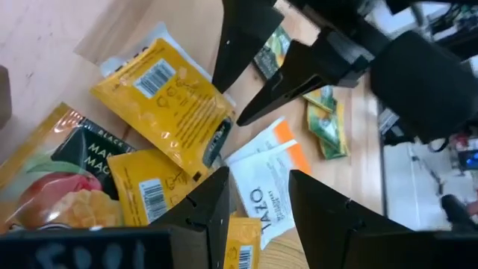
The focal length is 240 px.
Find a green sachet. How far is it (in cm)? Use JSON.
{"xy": [319, 96], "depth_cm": 26.5}
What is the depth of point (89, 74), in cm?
12.3
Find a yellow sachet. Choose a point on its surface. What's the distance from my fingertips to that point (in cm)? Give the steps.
Where the fingertips would meet: at (263, 179), depth: about 11.0 cm
Yellow sachet: at (158, 93), depth: about 14.1 cm
Forward = object depth - fingertip depth = 14.1 - 11.0 = 3.1 cm
Right of the fingertips: about -5.8 cm
Down from the fingertips: about -4.5 cm
Total distance = sqrt(forward^2 + right^2 + down^2) = sqrt(3.1^2 + (-5.8)^2 + (-4.5)^2) = 8.0 cm
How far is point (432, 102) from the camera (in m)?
0.087
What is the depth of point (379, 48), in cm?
11.3
